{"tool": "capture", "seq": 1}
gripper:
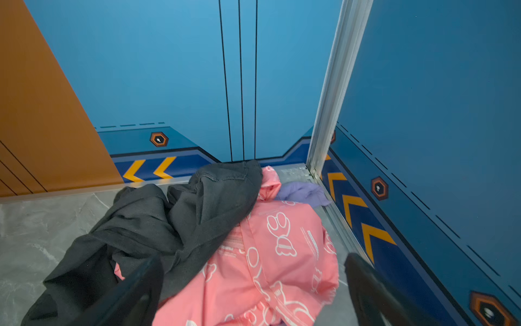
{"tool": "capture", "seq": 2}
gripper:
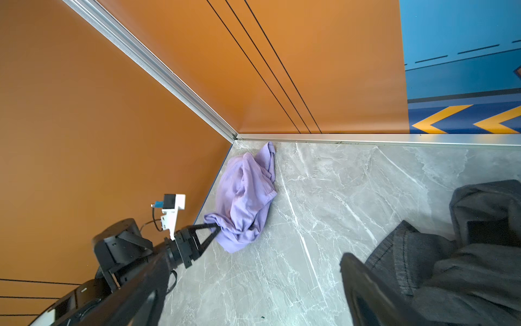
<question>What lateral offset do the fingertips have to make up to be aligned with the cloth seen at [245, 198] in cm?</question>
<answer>2 centimeters left, roughly.</answer>
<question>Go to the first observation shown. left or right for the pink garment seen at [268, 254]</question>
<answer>Going by the photo, right.</answer>
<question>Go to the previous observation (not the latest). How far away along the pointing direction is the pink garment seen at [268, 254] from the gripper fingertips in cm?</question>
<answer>About 12 centimeters along the axis.</answer>
